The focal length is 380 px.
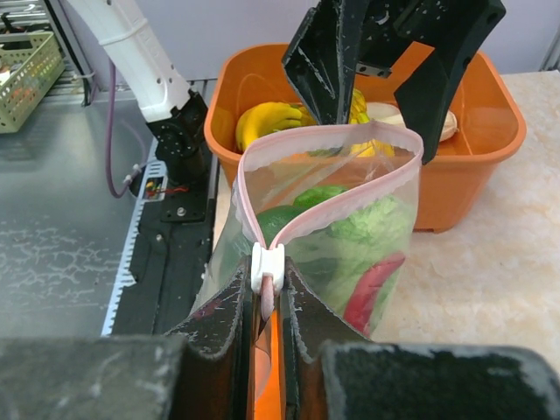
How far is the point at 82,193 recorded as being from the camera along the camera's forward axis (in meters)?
0.64

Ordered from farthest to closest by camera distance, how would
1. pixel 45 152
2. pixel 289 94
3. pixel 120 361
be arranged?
1. pixel 45 152
2. pixel 289 94
3. pixel 120 361

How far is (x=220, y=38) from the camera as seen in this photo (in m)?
0.79

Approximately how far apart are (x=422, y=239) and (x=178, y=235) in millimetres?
360

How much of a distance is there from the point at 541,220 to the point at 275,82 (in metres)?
0.46

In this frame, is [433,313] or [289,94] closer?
[433,313]

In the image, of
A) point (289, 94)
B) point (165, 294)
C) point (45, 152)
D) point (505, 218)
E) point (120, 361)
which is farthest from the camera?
point (45, 152)

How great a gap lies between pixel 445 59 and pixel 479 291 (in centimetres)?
32.4

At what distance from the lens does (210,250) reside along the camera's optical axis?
1.822 feet

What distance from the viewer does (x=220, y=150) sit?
43.9cm

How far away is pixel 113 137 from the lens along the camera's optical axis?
0.74 meters

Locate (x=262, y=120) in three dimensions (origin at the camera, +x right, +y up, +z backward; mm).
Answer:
(-28, 142, -600)

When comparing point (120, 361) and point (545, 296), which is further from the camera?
point (545, 296)

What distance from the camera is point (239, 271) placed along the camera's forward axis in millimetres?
126

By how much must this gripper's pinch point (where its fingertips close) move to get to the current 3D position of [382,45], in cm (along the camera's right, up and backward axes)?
(8.5, 15.2, -14.9)

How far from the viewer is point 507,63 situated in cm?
84.5

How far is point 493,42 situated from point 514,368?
96.6cm

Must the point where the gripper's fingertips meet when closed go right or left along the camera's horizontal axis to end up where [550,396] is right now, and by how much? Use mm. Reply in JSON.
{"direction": "right", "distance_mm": 27}

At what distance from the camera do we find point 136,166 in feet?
2.20

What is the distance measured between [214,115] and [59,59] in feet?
2.14

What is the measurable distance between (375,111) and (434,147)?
1.116ft

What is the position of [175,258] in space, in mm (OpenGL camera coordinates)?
(-151, -70, -546)

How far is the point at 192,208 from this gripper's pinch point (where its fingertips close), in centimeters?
46.7

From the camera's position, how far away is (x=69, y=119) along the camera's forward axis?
2.575 feet

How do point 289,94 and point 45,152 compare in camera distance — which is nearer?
point 289,94

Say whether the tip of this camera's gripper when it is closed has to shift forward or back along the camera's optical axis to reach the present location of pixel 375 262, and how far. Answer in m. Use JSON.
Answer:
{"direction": "forward", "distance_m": 0.036}

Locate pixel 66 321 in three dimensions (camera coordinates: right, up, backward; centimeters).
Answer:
(-27.9, -14.6, -49.0)
